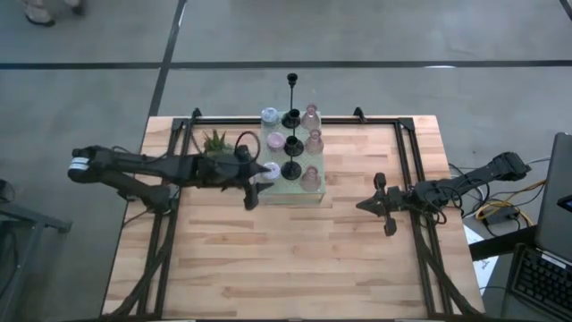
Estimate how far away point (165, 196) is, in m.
0.924
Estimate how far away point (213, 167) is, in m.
0.659
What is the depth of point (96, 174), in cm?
68.4
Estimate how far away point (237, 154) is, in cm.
75.2
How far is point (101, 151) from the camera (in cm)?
66.7
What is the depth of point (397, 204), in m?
0.792
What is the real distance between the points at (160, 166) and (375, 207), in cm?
61.1
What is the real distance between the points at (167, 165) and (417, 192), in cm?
66.3
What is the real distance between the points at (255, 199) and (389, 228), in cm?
39.1
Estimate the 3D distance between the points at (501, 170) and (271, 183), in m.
0.663
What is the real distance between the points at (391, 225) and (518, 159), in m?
0.445
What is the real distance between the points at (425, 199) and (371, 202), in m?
0.161
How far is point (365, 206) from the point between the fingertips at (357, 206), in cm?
2.7
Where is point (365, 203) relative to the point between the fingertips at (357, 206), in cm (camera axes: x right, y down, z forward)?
2.6, -0.9, -0.6
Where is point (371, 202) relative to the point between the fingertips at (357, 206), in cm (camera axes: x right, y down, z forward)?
4.4, -1.1, -0.2
